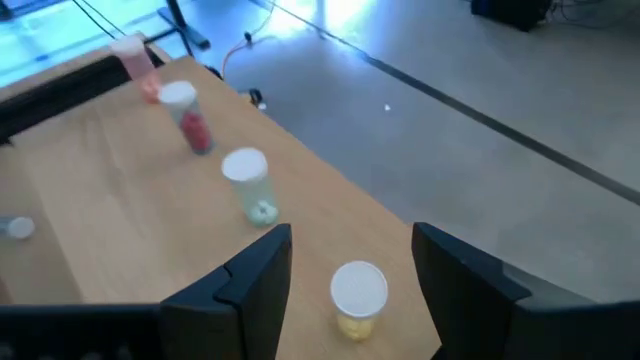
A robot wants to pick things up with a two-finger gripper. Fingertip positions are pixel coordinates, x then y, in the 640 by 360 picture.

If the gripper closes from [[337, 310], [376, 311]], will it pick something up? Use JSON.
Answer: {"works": false, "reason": "too_narrow"}

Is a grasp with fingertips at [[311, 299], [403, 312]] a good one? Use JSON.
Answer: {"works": true}

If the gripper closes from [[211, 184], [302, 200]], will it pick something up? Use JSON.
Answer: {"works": true}

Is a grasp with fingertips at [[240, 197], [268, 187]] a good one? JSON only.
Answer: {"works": false, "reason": "too_narrow"}

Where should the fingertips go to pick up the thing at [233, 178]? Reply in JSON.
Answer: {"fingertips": [[220, 205], [287, 180]]}

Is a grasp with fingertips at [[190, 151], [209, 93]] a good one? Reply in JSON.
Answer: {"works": true}

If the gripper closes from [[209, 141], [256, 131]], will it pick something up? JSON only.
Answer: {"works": false, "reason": "misses"}

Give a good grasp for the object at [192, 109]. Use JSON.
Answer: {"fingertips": [[161, 132], [217, 109]]}

